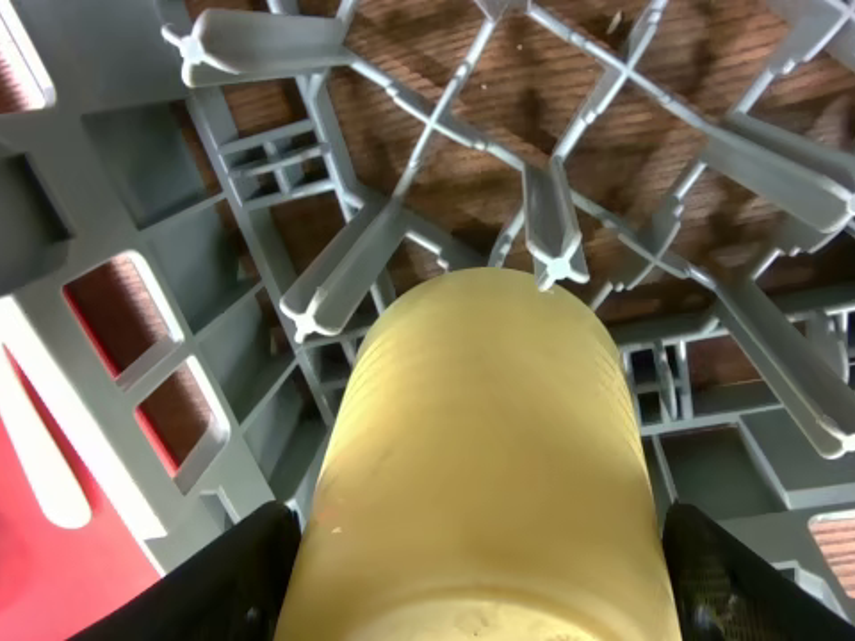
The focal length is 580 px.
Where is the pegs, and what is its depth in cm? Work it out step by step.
Location: (545, 232)
Opposite edges: (525, 229), (576, 219)
Span in pixels = sqrt((576 - 525)^2 + (229 - 219)^2) = 52 px
Real span: about 1.0 cm
Distance = focal length * real span / span in pixels = 580 * 1.0 / 52 = 11.2 cm
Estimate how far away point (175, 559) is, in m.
0.148
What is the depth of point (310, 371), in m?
0.214
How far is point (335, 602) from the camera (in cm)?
7.2
